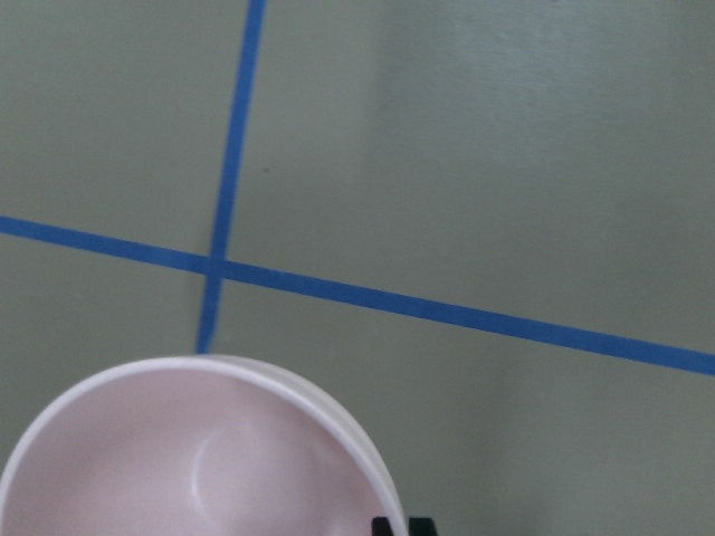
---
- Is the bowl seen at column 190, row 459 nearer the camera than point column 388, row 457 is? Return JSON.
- {"value": true}
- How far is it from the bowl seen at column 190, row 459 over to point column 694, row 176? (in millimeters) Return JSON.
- {"value_mm": 265}
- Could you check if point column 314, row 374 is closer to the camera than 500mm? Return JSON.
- {"value": true}
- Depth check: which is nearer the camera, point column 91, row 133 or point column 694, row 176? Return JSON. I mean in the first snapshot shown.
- {"value": "point column 694, row 176"}
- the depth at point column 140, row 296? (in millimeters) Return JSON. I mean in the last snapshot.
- {"value_mm": 292}
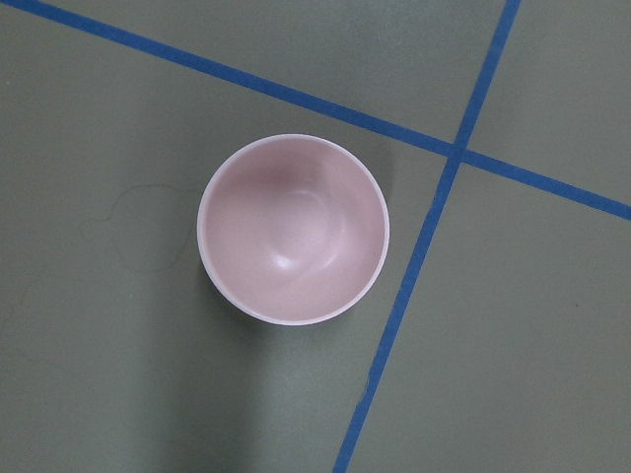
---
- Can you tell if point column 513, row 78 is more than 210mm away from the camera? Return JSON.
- {"value": true}
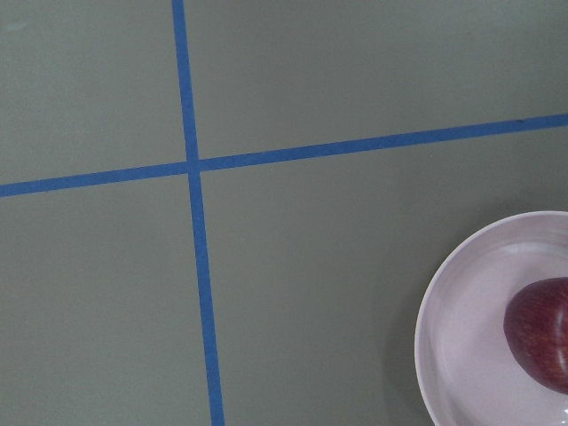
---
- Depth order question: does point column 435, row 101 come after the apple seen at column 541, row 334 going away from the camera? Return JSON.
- {"value": true}
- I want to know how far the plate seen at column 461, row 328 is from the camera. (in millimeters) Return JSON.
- {"value_mm": 315}
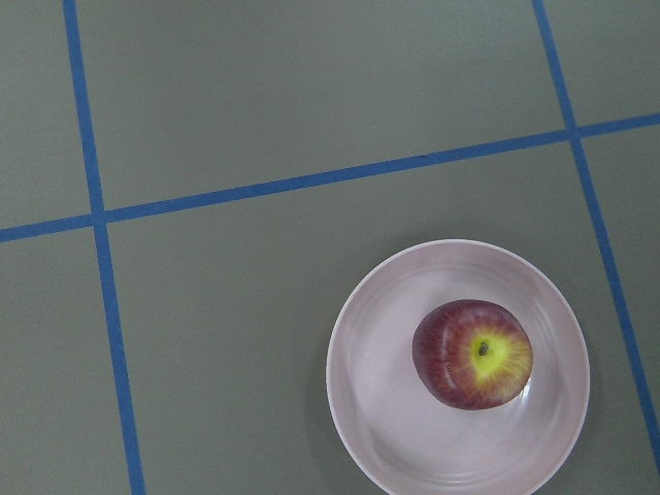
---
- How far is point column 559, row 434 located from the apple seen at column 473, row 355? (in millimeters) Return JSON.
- {"value_mm": 115}
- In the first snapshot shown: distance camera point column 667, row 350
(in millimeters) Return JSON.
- {"value_mm": 250}
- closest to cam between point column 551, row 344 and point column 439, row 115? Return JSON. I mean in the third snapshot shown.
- {"value": "point column 551, row 344"}
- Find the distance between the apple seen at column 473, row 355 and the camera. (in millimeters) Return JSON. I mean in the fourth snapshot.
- {"value_mm": 316}
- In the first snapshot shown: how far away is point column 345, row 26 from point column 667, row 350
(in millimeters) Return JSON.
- {"value_mm": 233}
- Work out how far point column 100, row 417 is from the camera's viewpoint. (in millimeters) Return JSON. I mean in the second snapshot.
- {"value_mm": 352}
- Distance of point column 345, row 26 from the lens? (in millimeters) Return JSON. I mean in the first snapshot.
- {"value_mm": 276}
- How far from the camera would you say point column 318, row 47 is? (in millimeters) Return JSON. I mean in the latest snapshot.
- {"value_mm": 415}
